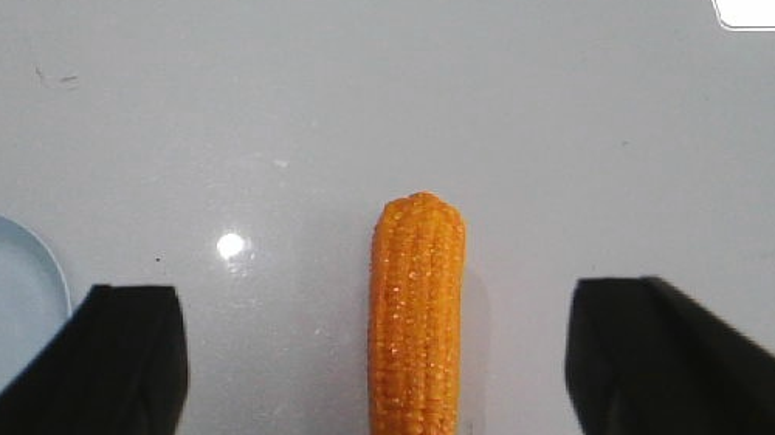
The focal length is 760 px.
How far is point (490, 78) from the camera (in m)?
0.48
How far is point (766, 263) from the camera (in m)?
0.39
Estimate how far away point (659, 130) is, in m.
0.45
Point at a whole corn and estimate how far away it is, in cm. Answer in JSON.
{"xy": [417, 246], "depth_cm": 35.9}
